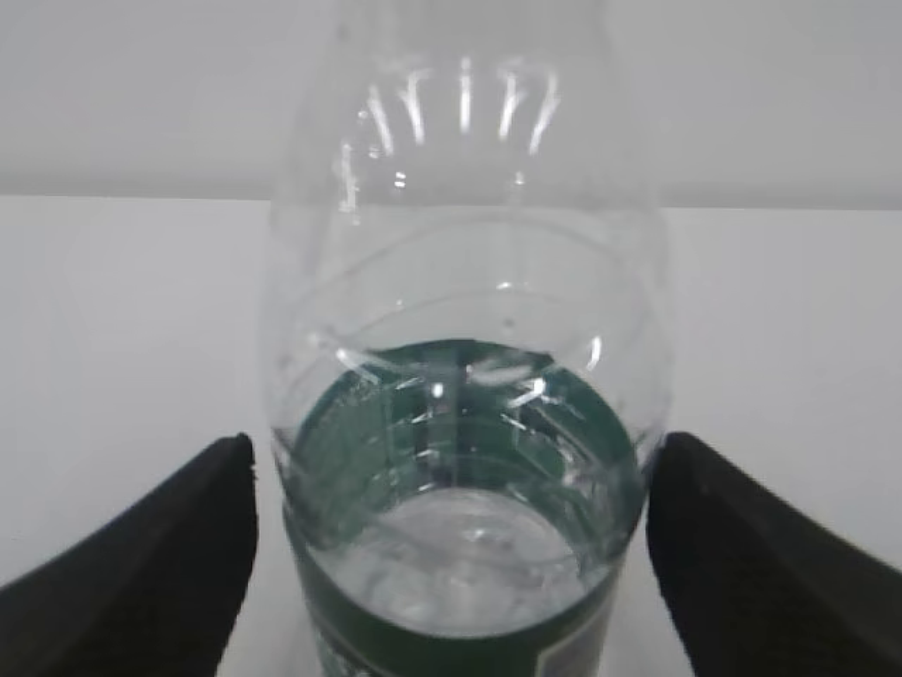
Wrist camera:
Operator check: the bottle at (x=415, y=233) left or right of TCP?
left
How far past the fingertips, in the pointing direction, is the bottle at (x=415, y=233)?
0.220 meters
